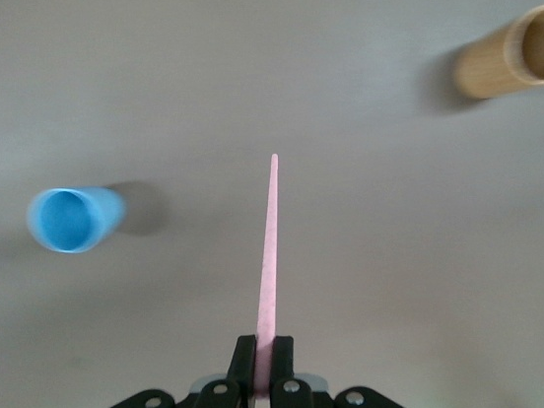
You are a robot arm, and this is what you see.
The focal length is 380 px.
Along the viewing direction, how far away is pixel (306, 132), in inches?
21 inches
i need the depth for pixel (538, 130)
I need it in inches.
21 inches
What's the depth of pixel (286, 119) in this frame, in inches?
21 inches
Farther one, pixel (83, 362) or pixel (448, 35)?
Pixel (83, 362)
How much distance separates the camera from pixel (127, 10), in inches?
20 inches
